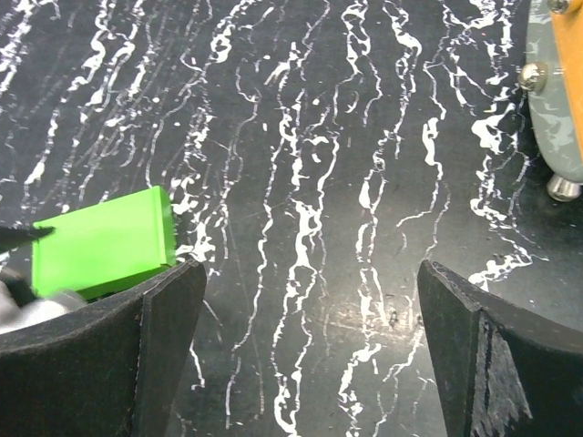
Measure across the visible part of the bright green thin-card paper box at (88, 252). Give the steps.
Real size ≈ 13.2 cm
Edge pixels: (32, 269), (173, 228)
Size in the image = √((173 − 32)² + (269 − 228)²) = 147 px
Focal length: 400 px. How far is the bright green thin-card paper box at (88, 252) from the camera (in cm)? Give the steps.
Distance from the camera = focal length × real size / size in the image = 400 × 13.2 / 147 = 35.9 cm
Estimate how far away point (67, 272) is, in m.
0.35
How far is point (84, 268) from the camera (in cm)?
35.3
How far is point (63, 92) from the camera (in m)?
0.48
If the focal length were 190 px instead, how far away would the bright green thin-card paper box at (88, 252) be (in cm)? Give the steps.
Distance from the camera = focal length × real size / size in the image = 190 × 13.2 / 147 = 17.1 cm
